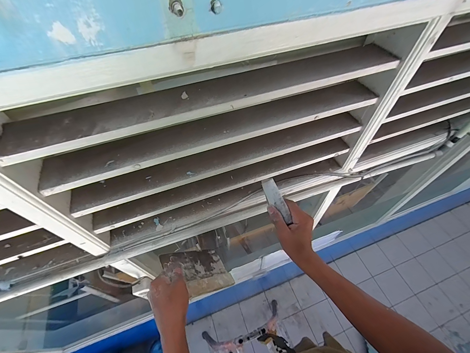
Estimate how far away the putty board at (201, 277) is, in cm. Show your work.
Opposite edges: (159, 256), (234, 283)
True size ~ 19.7 cm
Size in pixels = sqrt((234 - 159)**2 + (283 - 256)**2) = 80 px
Focal length ~ 220 px
Depth = focal length * true size / size in pixels = 220 * 19.7 / 80 = 54.2 cm
